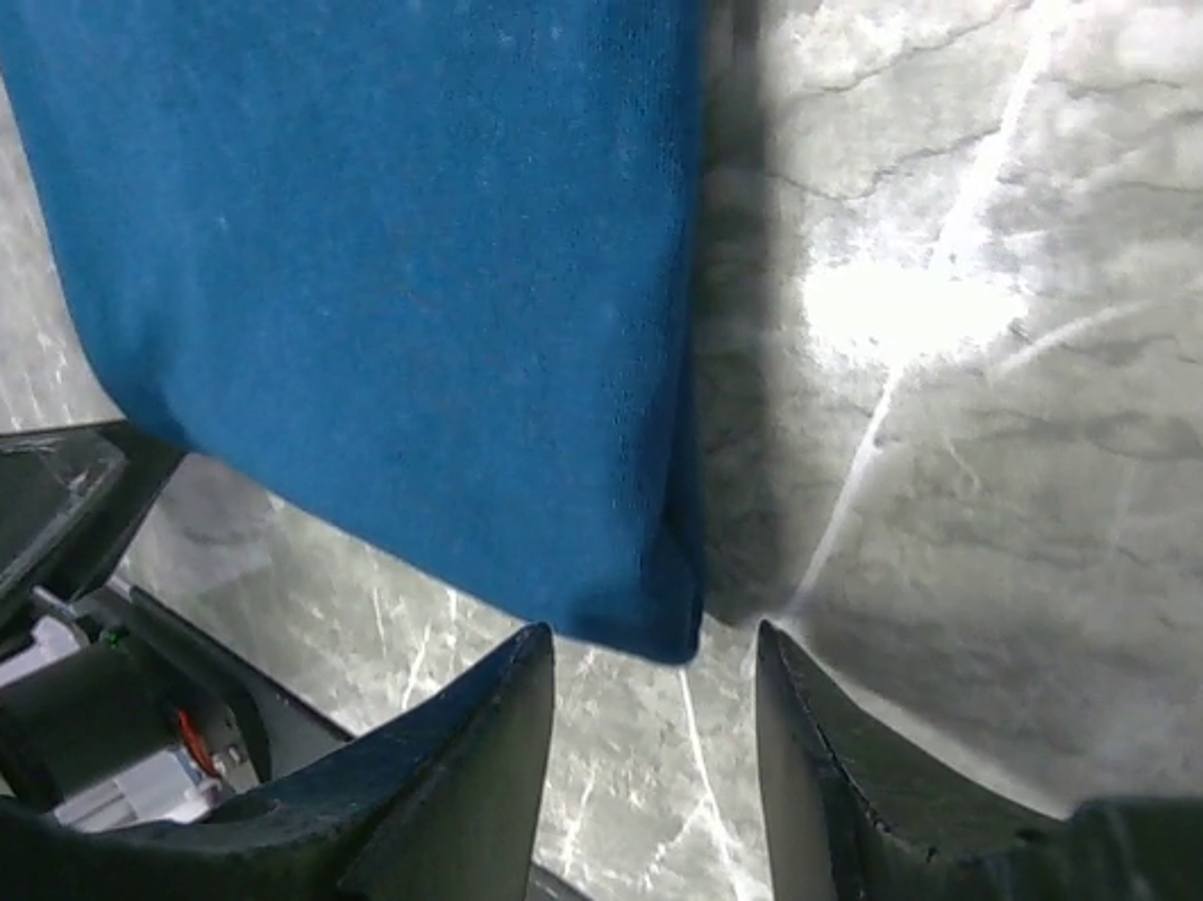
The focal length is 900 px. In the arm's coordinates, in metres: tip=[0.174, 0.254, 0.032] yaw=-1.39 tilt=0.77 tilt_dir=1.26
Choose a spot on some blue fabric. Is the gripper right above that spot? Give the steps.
Blue fabric: at (371, 239)
Where the gripper would land: (683, 628)
Error right in the picture ≈ -0.071 m
Error up in the picture ≈ 0.057 m
Picture right, in the arm's axes = (cos(yaw), sin(yaw)) = (cos(-1.39), sin(-1.39)) = (0.180, -0.984)
Picture up, in the arm's axes = (-sin(yaw), cos(yaw)) = (0.984, 0.180)
Move = error right · picture right + error up · picture up = -0.071 · (0.180, -0.984) + 0.057 · (0.984, 0.180) = (0.043, 0.080) m
Goal = tip + move = (0.174, 0.254) + (0.043, 0.080) = (0.217, 0.334) m
Length of the move = √(0.043² + 0.080²) = 0.091 m
Lined up (within 0.02 m)? 0.091 ≥ 0.02, so no
